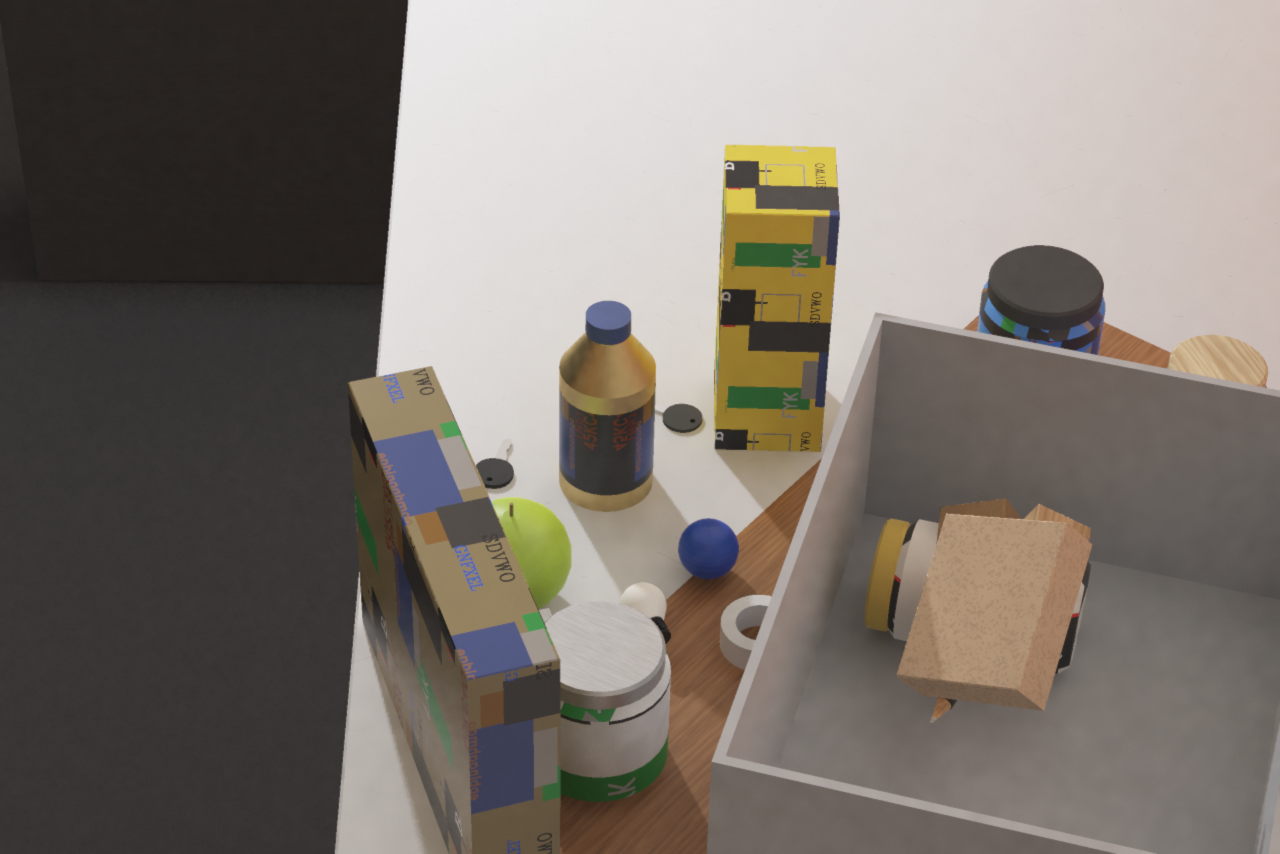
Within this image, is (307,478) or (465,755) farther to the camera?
(307,478)

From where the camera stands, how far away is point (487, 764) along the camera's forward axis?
159.7cm

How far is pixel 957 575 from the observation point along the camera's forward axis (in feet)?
5.608

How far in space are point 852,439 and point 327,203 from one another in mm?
1428

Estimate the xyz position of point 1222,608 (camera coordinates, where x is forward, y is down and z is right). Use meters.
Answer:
(1.884, 0.118, 0.378)

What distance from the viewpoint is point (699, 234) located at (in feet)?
7.148

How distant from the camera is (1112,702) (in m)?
1.819

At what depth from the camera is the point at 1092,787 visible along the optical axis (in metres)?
1.765

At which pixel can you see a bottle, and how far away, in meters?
(606,413), 1.889 meters

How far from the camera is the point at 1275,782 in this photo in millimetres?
1610

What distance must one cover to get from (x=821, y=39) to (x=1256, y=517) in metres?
0.692

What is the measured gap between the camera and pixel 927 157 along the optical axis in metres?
2.258

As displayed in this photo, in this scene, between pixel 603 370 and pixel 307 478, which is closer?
pixel 603 370

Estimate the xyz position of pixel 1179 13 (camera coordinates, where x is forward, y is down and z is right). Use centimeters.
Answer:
(241.9, -34.5, 45.0)

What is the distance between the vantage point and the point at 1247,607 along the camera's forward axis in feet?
6.184

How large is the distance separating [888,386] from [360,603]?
369 millimetres

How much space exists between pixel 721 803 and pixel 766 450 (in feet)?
1.531

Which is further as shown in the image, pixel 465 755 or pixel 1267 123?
pixel 1267 123
